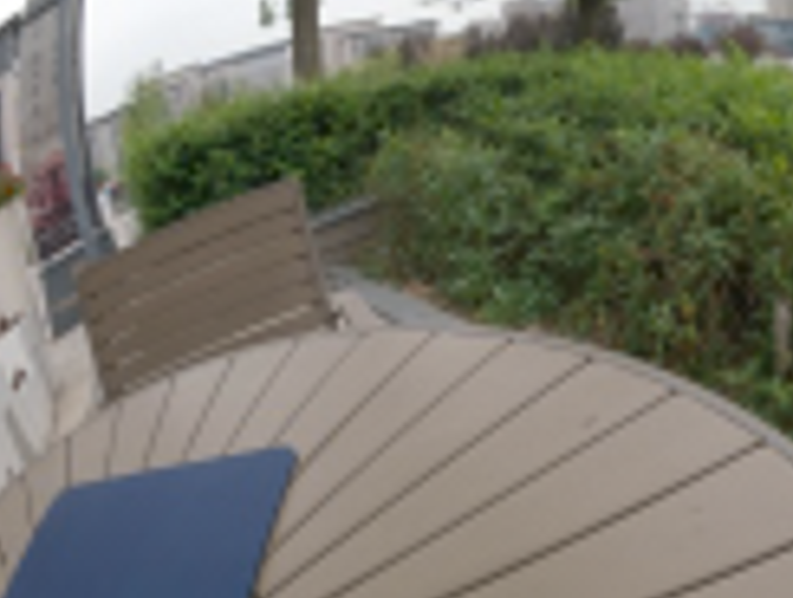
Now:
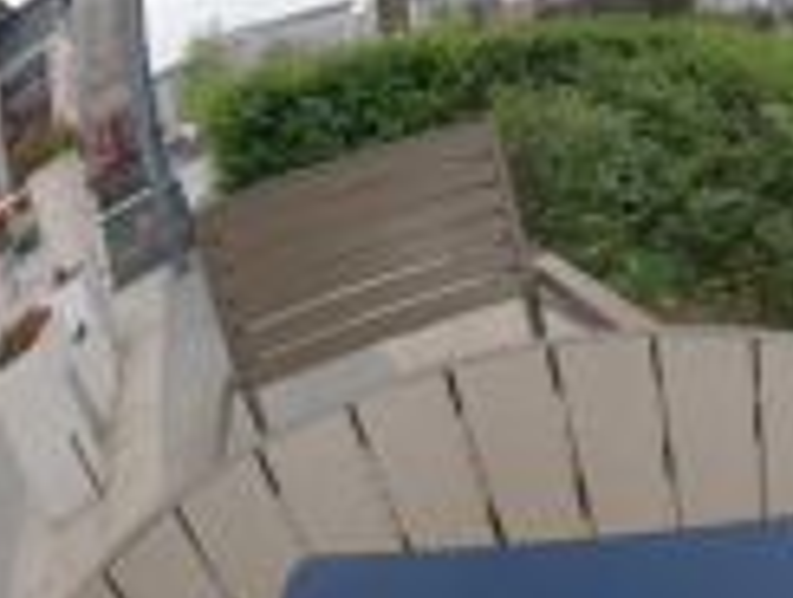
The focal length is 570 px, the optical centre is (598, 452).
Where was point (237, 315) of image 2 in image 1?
[107, 356]
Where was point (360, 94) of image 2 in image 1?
[263, 145]
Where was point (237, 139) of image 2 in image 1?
[153, 192]
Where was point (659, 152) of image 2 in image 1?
[527, 184]
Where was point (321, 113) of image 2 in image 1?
[229, 165]
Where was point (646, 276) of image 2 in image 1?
[512, 305]
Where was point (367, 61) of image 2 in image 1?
[269, 113]
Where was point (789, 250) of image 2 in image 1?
[633, 266]
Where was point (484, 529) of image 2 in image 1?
[141, 468]
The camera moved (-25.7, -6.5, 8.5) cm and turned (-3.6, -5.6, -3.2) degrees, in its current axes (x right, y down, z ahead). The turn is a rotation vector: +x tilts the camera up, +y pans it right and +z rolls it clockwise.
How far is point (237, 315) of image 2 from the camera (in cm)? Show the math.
In image 1: (107, 356)
Lens distortion: too large to triangulate
Depth by eye ≈ 65.4 cm
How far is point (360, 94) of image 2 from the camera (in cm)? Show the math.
In image 1: (263, 145)
Lens distortion: too large to triangulate
Depth by eye ≈ 233.7 cm
